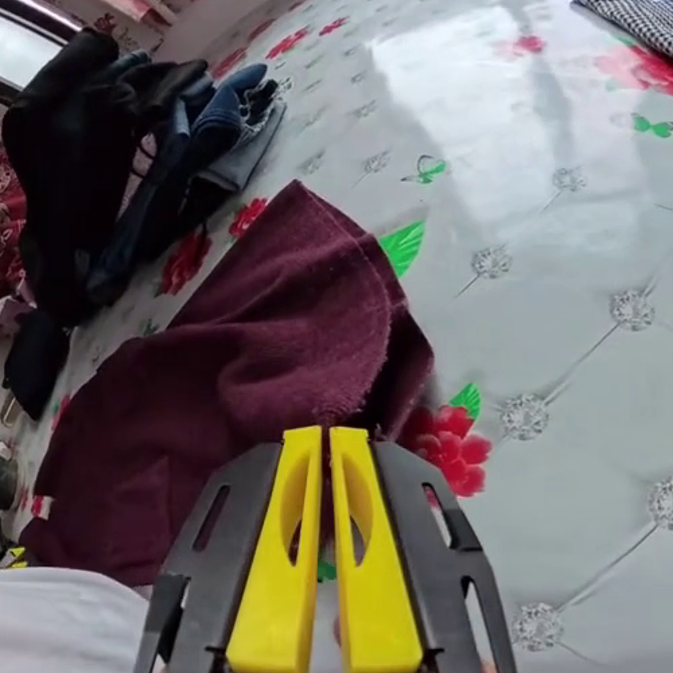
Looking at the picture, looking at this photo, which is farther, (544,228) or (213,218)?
(213,218)

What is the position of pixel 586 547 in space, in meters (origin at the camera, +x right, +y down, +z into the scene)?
(0.160, 0.119, 0.183)

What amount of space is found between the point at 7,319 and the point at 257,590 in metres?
1.57

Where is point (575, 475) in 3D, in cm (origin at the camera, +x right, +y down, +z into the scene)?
(15.7, 8.0, 20.8)

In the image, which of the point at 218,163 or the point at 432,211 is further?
the point at 218,163

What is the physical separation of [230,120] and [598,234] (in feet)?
1.65

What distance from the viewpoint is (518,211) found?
0.32 m

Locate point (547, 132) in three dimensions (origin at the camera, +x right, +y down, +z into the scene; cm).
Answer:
(21.7, -22.5, 35.0)

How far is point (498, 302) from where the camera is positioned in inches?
11.60

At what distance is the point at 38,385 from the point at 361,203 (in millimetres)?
1019

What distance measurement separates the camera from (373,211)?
421 millimetres

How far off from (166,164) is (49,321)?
71.5cm

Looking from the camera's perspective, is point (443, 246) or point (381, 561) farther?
point (443, 246)

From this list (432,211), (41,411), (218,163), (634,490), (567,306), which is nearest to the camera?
(634,490)

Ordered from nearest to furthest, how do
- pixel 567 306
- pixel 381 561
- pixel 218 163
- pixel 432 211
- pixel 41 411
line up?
pixel 381 561, pixel 567 306, pixel 432 211, pixel 218 163, pixel 41 411

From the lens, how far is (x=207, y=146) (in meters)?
0.55

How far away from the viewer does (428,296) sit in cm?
33.2

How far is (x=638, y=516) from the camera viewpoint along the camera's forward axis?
0.17 metres

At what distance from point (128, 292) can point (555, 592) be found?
884 millimetres

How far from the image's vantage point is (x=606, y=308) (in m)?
0.25

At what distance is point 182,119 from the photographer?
1.759 ft

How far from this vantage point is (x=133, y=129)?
49.9 centimetres

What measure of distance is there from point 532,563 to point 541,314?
7.00 inches
